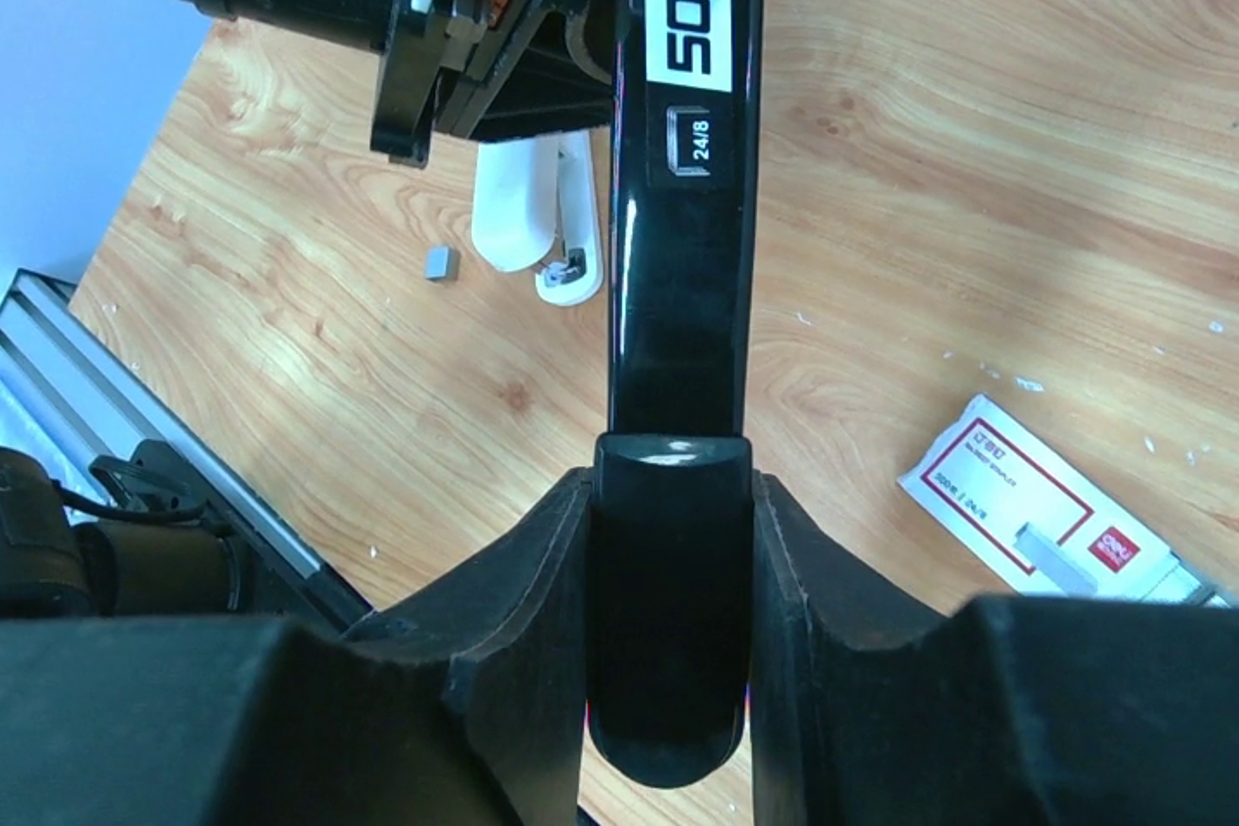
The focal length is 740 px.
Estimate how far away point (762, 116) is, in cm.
29.5
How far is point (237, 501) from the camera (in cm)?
37.5
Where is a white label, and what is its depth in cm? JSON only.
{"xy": [697, 73], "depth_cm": 11.8}
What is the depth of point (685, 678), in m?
0.12
